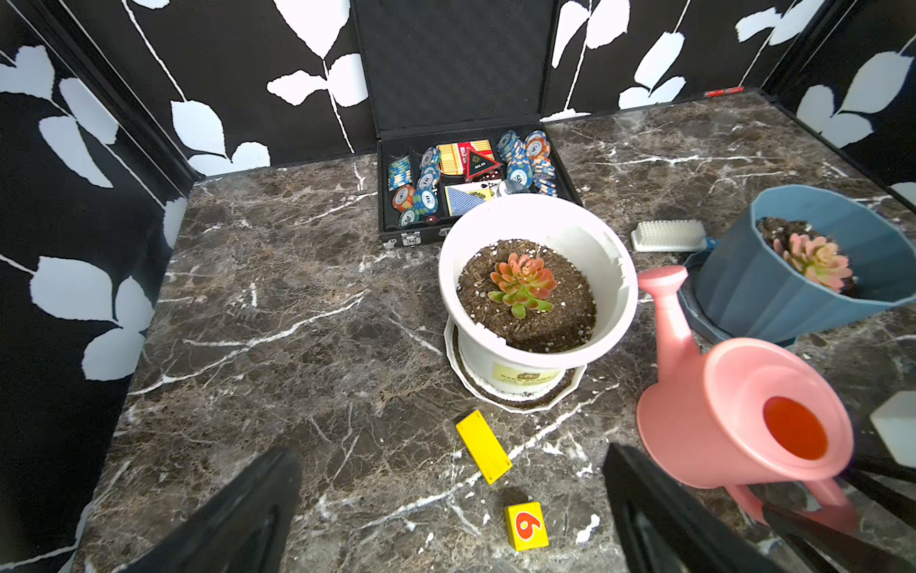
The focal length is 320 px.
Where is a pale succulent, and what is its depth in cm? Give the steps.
Pixel: (526, 283)
Edge pixels: (517, 317), (528, 255)
Size in pixels = √((528 − 517)² + (317 − 255)²) = 63 px
True size ≈ 5.7 cm
Depth = focal length × true size / size in pixels = 320 × 5.7 / 63 = 29.0 cm
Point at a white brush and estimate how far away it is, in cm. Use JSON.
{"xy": [656, 235], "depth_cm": 43.0}
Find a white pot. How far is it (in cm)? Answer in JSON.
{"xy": [551, 221], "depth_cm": 32.3}
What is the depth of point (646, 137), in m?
0.580
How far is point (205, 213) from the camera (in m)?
0.514
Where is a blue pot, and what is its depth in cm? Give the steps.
Pixel: (758, 299)
Edge pixels: (785, 185), (820, 330)
Size in pixels = √((820 − 785)² + (330 − 185)²) = 149 px
True size ≈ 14.5 cm
Depth = focal length × true size / size in pixels = 320 × 14.5 / 149 = 31.1 cm
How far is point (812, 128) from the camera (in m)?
0.640
